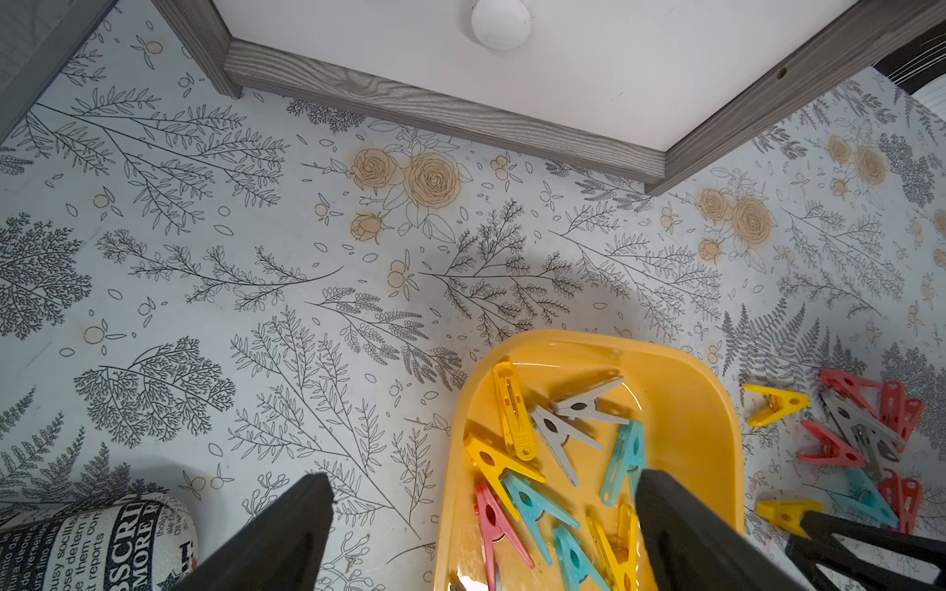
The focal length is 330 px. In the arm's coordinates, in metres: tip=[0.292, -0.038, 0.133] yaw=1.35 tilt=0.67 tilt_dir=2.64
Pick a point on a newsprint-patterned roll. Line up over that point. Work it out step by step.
Newsprint-patterned roll: at (91, 547)
Going straight down, the gripper lands at: (438, 415)
Error right in the picture ≈ -0.155 m
Error up in the picture ≈ -0.042 m
Picture right, in the arm's axes = (cos(yaw), sin(yaw)) = (cos(1.35), sin(1.35)) = (0.219, 0.976)
Picture up, in the arm's axes = (-sin(yaw), cos(yaw)) = (-0.976, 0.219)
Move = error right × picture right + error up × picture up = -0.155 × (0.219, 0.976) + (-0.042) × (-0.976, 0.219) = (0.007, -0.160) m
Target = tip + move = (0.292, -0.038) + (0.007, -0.160) = (0.299, -0.198) m
Distance to move = √(0.007² + (-0.160)²) = 0.160 m
Lined up before moving (within 0.02 m)? 0.160 ≥ 0.02, so no
